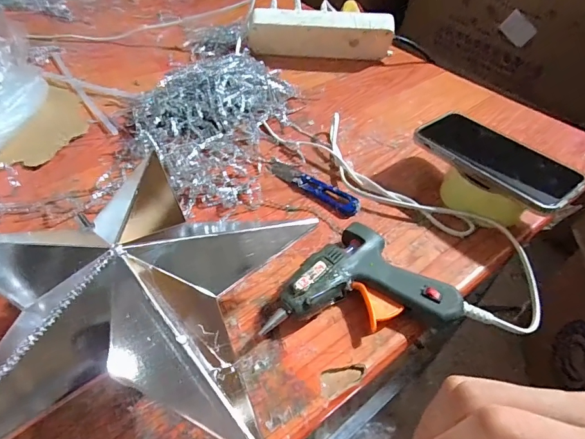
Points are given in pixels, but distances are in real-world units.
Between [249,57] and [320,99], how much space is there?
114mm

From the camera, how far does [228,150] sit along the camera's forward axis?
0.443 meters

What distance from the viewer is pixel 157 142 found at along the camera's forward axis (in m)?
0.436

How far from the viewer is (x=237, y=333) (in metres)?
0.298

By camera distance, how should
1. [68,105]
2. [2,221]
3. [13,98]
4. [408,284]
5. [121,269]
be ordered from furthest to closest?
[68,105]
[13,98]
[2,221]
[408,284]
[121,269]

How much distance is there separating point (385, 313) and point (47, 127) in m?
0.460

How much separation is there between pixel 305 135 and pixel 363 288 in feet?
0.802

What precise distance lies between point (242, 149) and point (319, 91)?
0.166 metres

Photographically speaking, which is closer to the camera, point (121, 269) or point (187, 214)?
point (121, 269)

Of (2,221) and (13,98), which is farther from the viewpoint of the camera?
(13,98)

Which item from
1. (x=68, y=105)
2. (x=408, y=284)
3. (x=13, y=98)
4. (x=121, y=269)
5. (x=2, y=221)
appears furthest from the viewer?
(x=68, y=105)

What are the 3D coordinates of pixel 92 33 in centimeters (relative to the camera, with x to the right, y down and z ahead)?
(-35.7, -33.3, 68.3)

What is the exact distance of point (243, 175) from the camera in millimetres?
423

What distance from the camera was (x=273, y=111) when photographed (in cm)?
51.5

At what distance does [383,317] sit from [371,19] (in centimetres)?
46.5

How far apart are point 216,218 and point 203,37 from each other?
0.432 meters

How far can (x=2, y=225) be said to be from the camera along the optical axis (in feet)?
1.171

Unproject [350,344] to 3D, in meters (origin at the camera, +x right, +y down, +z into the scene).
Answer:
(0.044, 0.096, 0.297)

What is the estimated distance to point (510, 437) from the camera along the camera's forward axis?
0.415 ft

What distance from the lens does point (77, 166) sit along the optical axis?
1.413 ft

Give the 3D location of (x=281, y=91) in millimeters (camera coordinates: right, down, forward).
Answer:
(-15, -179, 538)

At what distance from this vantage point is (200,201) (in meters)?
0.395
